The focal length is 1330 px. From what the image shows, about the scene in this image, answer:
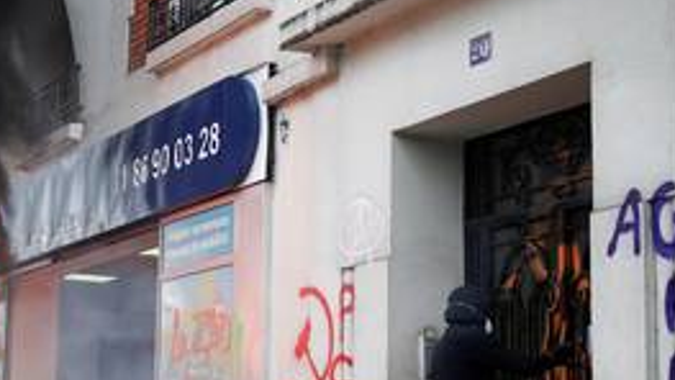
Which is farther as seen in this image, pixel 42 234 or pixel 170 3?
pixel 42 234

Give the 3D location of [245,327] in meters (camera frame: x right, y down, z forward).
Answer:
(-0.70, 1.04, 10.13)

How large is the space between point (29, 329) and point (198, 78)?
5.18 meters

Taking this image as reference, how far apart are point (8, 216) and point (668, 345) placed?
9689 millimetres

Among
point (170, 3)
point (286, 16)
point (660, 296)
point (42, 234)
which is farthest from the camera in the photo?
point (42, 234)

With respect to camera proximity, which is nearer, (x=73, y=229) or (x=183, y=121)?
(x=183, y=121)

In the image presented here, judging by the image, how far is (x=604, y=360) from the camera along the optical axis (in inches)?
270

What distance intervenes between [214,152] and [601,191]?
171 inches

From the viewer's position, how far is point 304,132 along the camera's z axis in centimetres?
977

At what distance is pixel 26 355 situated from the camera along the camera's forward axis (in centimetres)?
1501

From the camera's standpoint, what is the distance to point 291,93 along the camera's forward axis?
9.89 m

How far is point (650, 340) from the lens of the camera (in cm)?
662

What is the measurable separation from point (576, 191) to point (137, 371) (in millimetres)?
7797

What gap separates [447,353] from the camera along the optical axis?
7.20 metres

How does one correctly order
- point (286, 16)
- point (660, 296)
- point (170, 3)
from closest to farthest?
point (660, 296), point (286, 16), point (170, 3)

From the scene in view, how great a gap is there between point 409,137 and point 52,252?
6175 mm

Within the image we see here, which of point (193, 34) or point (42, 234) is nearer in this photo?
point (193, 34)

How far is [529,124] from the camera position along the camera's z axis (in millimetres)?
8463

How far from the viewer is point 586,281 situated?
772 centimetres

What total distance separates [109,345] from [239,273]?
5.23 meters

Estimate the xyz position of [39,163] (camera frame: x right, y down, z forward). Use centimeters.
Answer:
(-319, -30, 1416)

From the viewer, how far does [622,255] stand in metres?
6.83

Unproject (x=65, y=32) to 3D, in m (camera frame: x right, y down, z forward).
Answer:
(-2.88, -1.68, 14.06)
